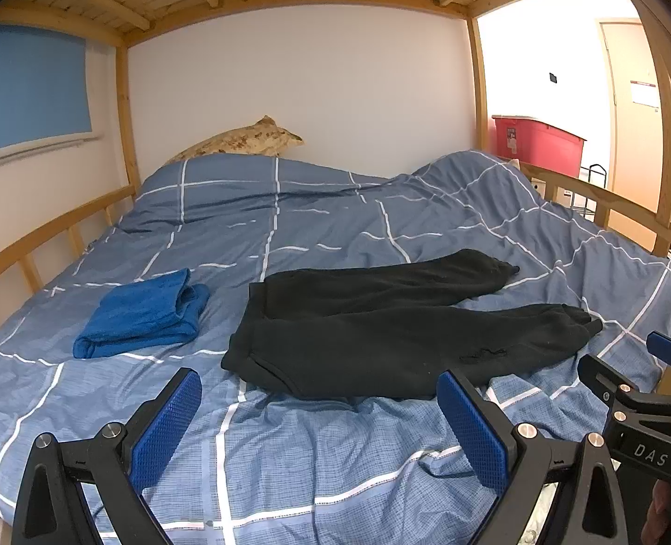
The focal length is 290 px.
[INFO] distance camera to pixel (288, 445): 23.1 cm
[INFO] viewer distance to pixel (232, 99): 114.3 cm
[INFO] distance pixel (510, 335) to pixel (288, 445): 31.7 cm
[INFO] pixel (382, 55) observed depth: 112.9 cm
